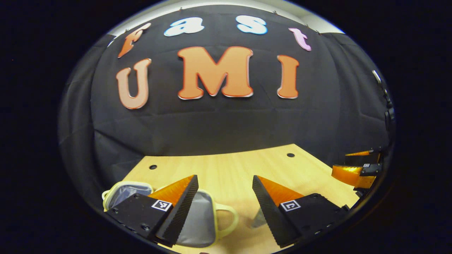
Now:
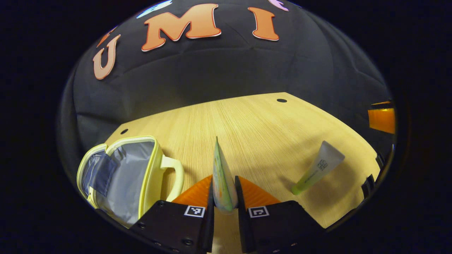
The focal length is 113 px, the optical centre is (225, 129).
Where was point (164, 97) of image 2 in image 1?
[194, 144]
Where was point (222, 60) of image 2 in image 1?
[249, 121]
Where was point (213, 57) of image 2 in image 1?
[242, 117]
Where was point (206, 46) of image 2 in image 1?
[238, 107]
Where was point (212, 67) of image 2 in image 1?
[240, 126]
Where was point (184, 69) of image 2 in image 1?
[217, 125]
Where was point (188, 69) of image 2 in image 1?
[220, 125]
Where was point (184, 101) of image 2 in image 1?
[212, 150]
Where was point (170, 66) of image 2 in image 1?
[204, 119]
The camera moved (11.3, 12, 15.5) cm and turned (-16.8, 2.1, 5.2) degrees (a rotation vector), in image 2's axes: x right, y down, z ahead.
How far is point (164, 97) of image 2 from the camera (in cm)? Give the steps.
Match in image 1: (194, 144)
Lens distortion: too large to triangulate
Depth by eye ≈ 52.7 cm
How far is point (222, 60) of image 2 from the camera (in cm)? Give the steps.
Match in image 1: (249, 121)
Lens distortion: too large to triangulate
Depth by eye ≈ 43.8 cm
